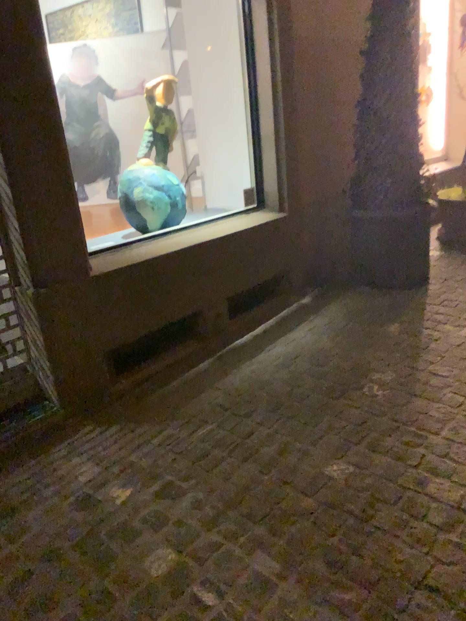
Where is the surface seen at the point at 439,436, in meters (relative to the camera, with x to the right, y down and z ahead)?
(0.81, 0.52, 2.00)

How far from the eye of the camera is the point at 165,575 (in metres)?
1.54

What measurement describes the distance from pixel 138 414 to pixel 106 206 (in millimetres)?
2281

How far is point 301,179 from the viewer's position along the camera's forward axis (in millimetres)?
3578

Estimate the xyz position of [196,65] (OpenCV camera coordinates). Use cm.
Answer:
(-25, -169, 361)

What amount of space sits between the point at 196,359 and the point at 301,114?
191 centimetres

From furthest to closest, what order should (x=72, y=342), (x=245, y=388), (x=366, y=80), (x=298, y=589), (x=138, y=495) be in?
1. (x=366, y=80)
2. (x=245, y=388)
3. (x=72, y=342)
4. (x=138, y=495)
5. (x=298, y=589)

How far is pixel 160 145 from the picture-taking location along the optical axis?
313 centimetres

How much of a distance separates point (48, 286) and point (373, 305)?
1970mm

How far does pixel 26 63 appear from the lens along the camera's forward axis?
76.1 inches

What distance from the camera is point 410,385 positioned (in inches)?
92.0

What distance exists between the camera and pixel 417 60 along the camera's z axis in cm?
313

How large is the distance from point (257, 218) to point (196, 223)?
1.33 feet

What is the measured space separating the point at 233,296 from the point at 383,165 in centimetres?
127

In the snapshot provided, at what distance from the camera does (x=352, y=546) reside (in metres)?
1.57

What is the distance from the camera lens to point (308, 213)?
3641 mm

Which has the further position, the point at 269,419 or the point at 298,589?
the point at 269,419

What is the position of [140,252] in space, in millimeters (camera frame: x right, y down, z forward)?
(-459, -259, 2564)

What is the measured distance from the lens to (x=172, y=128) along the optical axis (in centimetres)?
312

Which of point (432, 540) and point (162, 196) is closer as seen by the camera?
point (432, 540)

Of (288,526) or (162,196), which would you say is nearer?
(288,526)

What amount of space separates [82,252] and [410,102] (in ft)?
7.15

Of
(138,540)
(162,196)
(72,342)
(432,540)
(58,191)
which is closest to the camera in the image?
(432,540)
